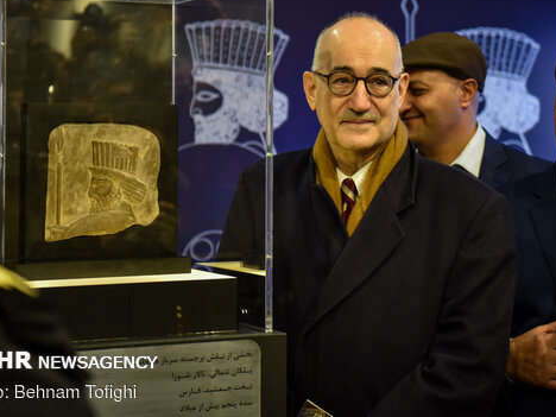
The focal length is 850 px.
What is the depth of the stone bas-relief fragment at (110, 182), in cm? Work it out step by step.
Endpoints: (100, 123), (100, 236)
True span ≈ 20.7 cm
Apparent span = 236 − 123 = 113 px
Depth = focal length × true span / apparent span = 850 × 20.7 / 113 = 155.7 cm
